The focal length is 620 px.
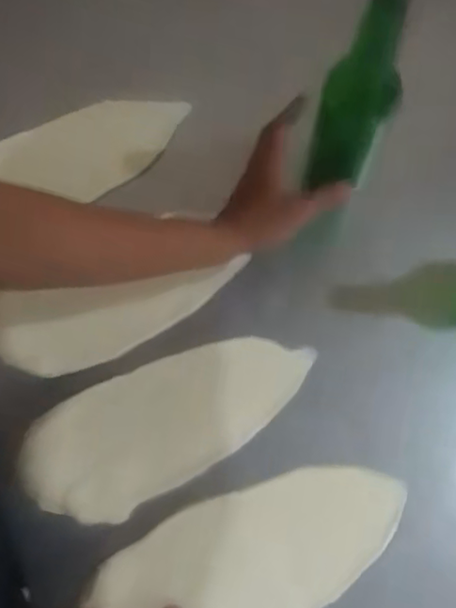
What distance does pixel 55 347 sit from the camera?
660 mm

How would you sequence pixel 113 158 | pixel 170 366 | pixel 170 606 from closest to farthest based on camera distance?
pixel 170 606 < pixel 170 366 < pixel 113 158

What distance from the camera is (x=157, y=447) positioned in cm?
63.5

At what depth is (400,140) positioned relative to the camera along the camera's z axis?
2.911 ft

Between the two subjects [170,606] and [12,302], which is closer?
[170,606]

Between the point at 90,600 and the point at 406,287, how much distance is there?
0.458 meters

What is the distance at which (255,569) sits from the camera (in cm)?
58.5

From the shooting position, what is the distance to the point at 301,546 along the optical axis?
0.586 meters

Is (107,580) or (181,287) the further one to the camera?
(181,287)

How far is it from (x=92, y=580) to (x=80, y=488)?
0.287 feet

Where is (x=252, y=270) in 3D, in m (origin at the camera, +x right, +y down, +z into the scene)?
(0.028, -0.038, 0.724)

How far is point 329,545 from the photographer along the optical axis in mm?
582

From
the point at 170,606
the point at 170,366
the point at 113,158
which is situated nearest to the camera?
the point at 170,606

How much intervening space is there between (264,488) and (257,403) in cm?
9.2

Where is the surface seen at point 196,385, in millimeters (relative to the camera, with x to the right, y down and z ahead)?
(-33, 87, 657)

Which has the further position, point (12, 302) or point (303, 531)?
point (12, 302)

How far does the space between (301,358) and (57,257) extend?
0.280 metres

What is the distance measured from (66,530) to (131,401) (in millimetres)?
141

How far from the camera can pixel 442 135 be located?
2.839 ft

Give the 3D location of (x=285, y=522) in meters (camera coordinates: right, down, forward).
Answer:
(0.056, 0.212, 0.595)

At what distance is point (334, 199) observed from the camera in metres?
0.605

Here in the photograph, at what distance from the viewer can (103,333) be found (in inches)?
26.28

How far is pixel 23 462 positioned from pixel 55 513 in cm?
5.9
